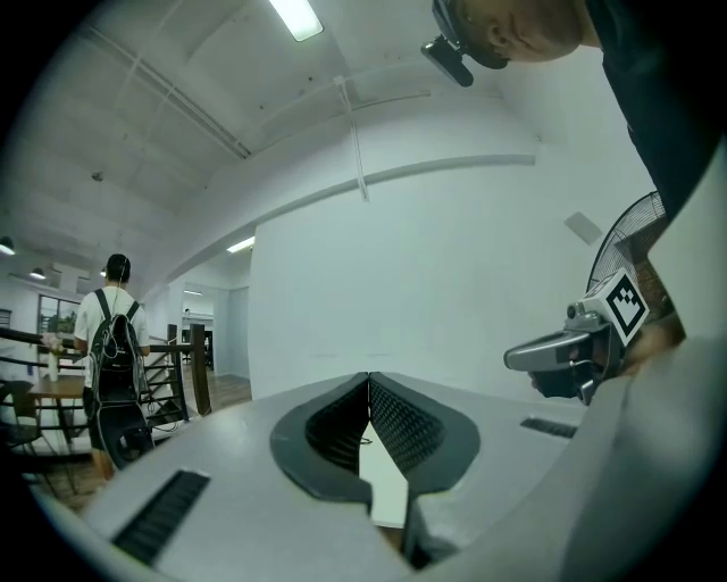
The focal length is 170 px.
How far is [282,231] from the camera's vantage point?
1241mm

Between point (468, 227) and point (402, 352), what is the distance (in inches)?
29.98

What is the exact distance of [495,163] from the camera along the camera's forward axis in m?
0.825

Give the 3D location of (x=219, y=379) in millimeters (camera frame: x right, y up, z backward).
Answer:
(-3564, -2195, -3171)

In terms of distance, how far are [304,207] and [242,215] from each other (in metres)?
0.786

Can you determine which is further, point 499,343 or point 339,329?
point 339,329

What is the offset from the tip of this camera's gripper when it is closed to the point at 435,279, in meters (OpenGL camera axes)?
(0.353, 0.108, -0.733)

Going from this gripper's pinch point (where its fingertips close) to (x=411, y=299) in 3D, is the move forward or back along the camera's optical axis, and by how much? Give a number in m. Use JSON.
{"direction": "forward", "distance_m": 0.751}

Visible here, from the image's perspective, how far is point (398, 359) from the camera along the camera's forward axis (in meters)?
0.824

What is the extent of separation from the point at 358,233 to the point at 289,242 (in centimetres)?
55.0

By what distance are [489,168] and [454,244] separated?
65.0 centimetres

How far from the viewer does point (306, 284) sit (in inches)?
42.31

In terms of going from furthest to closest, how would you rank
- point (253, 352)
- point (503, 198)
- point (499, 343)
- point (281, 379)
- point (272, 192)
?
point (272, 192) > point (253, 352) > point (281, 379) > point (503, 198) > point (499, 343)

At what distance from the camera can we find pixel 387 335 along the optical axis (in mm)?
864

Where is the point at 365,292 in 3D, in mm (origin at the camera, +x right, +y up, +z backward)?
(0, -16, -943)

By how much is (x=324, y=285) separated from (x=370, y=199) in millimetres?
637

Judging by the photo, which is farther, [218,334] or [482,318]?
[218,334]

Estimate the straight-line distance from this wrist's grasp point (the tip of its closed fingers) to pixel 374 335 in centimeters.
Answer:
80.0

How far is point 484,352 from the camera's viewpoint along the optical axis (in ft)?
2.300

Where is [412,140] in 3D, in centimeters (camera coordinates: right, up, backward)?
(34.3, 107.7, -98.0)

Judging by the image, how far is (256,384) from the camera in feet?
3.524

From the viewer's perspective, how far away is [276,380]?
1023 mm

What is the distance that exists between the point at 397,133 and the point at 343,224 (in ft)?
2.845

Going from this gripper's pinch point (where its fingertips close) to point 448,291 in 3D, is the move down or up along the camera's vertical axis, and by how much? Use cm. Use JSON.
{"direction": "up", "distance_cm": 4.4}

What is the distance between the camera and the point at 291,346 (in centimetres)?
103.0

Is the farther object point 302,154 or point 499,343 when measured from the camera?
point 302,154

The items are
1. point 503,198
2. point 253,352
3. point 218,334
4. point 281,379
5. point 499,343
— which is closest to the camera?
point 499,343
